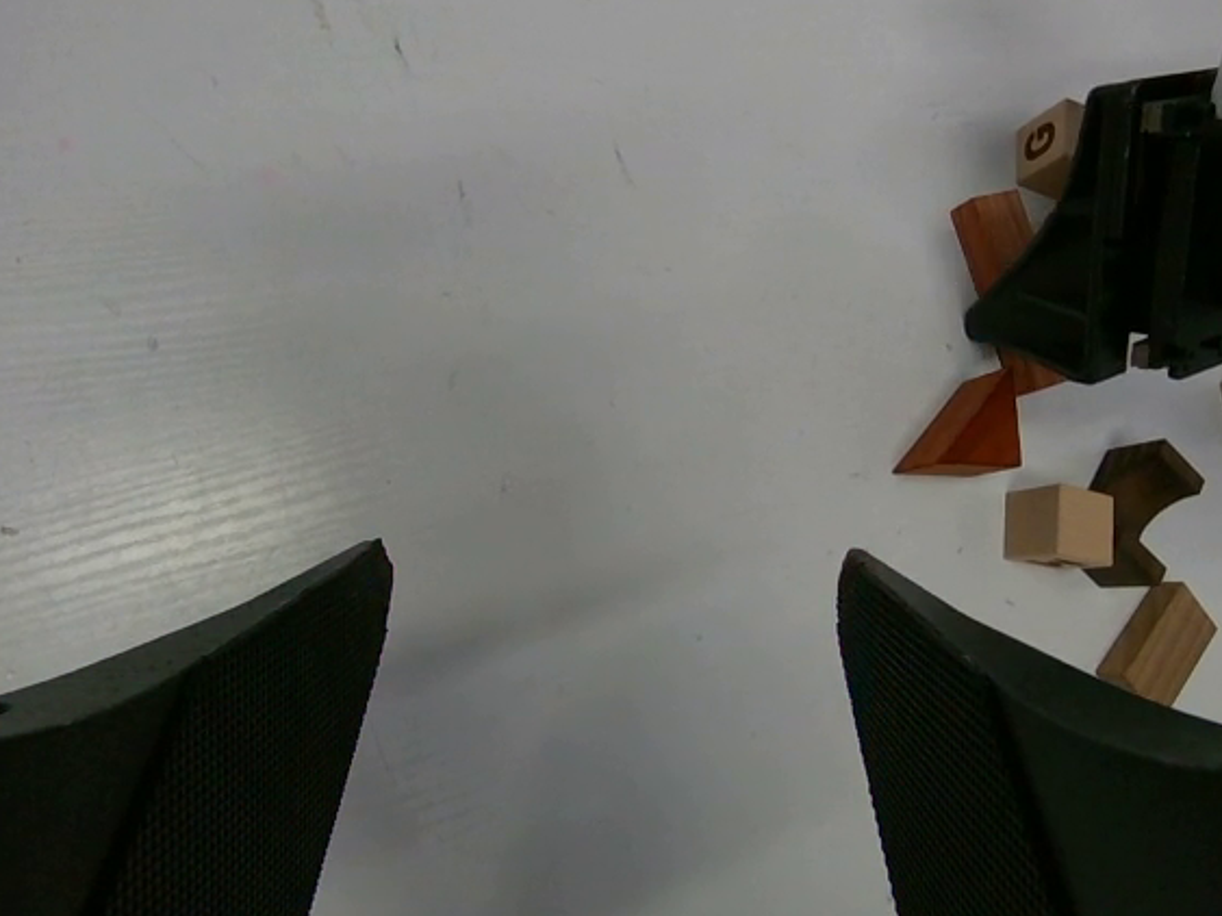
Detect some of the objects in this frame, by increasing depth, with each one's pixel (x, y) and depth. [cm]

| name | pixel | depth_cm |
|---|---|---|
| red triangular wooden block | [975, 433] | 33.2 |
| wooden cube block | [1060, 524] | 33.8 |
| wooden cube block | [1166, 637] | 37.0 |
| brown wooden arch block | [1142, 480] | 37.5 |

